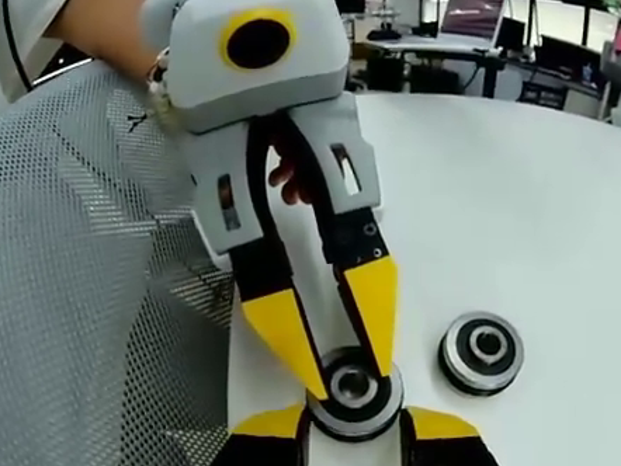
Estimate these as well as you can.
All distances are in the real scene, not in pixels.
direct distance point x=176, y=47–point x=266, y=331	11.6 centimetres
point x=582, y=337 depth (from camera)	11.4 centimetres
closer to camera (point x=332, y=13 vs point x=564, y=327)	Point x=332, y=13
